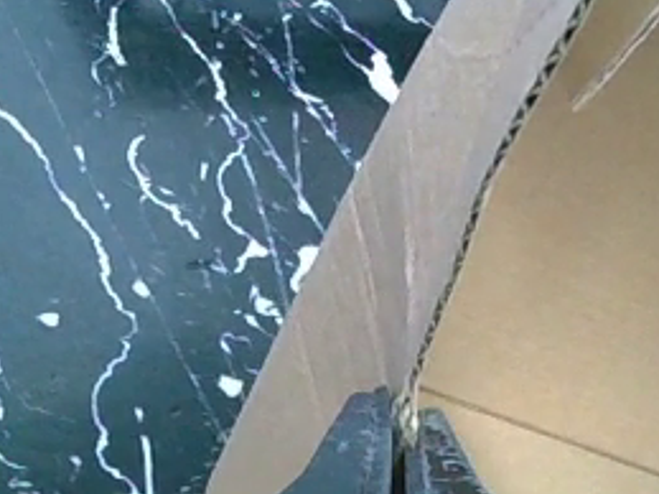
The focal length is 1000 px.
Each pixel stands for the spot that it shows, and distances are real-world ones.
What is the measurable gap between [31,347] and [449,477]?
0.166 m

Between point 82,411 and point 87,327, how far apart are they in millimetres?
24

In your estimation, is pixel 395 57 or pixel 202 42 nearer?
pixel 202 42

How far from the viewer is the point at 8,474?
0.229 meters

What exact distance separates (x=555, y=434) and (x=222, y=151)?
13.6 centimetres

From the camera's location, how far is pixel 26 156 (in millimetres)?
288

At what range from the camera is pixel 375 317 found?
0.485 ft

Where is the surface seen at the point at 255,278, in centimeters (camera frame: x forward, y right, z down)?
(29.2, -2.1, 0.9)

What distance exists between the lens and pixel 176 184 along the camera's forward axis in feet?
0.995

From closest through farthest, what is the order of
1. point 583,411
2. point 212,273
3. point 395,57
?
1. point 583,411
2. point 212,273
3. point 395,57

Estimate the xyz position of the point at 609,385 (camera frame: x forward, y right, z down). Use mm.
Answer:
(250, 72, 36)

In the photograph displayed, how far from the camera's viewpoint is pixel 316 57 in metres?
0.368

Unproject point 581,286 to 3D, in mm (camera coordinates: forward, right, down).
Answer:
(226, 58, 9)

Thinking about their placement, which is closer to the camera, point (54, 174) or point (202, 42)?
point (54, 174)

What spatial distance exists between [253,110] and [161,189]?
0.053 m

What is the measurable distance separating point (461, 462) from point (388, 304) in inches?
1.36

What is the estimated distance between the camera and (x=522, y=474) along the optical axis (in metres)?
0.256

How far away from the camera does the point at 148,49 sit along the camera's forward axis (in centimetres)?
33.6

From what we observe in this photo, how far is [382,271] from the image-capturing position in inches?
5.88

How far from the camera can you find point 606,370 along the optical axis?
24.6 cm

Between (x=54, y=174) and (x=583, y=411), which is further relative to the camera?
(x=54, y=174)

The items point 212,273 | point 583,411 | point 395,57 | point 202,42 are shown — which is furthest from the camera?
point 395,57

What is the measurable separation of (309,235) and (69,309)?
81mm
